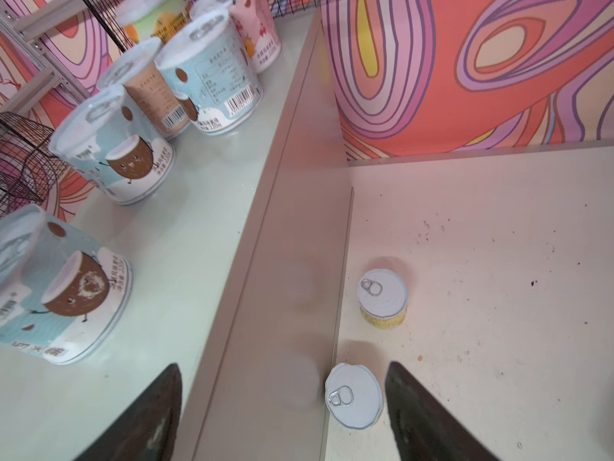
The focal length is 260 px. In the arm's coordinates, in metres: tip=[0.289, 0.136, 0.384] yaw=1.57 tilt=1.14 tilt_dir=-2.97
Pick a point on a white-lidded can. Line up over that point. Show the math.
White-lidded can: pixel (354, 397)
Spot straight below the gripper: (361, 416)
Error right in the image ≈ -0.006 m
Error up in the image ≈ 0.020 m
Image right, in the arm's axes = (cos(yaw), sin(yaw)) = (cos(1.57), sin(1.57)) = (0.001, 1.000)
Image up, in the arm's axes = (-sin(yaw), cos(yaw)) = (-1.000, 0.001)
Move = error right × image right + error up × image up = -0.006 × (0.001, 1.000) + 0.020 × (-1.000, 0.001) = (-0.020, -0.006) m
Goal = tip + move = (0.289, 0.136) + (-0.020, -0.006) = (0.269, 0.130) m
Distance to move = √((-0.020)² + (-0.006)²) = 0.021 m
Already lined up (within 0.02 m)? 0.021 ≥ 0.02, so no
